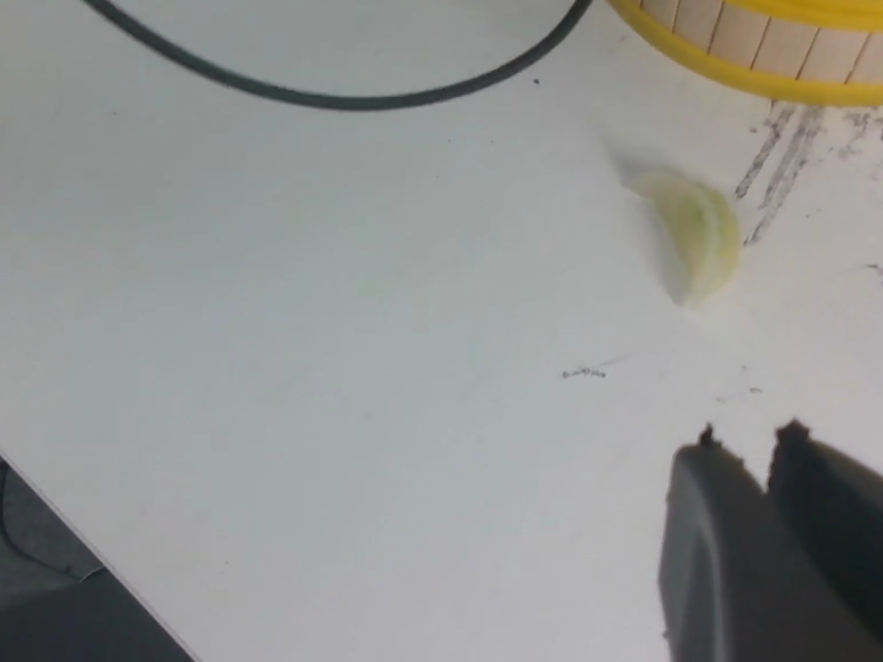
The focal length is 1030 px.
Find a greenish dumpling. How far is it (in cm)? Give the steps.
Pixel: (696, 229)
Edges: (670, 172), (722, 285)
Size in pixels = √((722 - 670)² + (285 - 172)²) = 124 px
True size ≈ 5.1 cm
Distance = focal length · true size / size in pixels = 1030 · 5.1 / 124 = 42.4 cm
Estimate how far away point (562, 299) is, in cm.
42.7
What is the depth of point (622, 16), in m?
0.476
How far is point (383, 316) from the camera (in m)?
0.437
